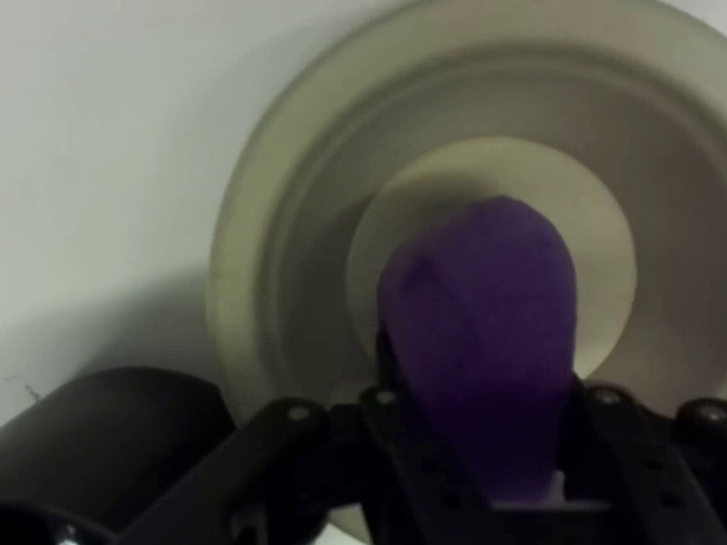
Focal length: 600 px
Measure the width of the purple plushy from the image. Report lengths in m. Answer: 0.04 m.
Depth of the purple plushy from the viewer, in m? Answer: 0.13 m.
Looking at this picture, how long is the purple plushy, in m? Answer: 0.06 m.
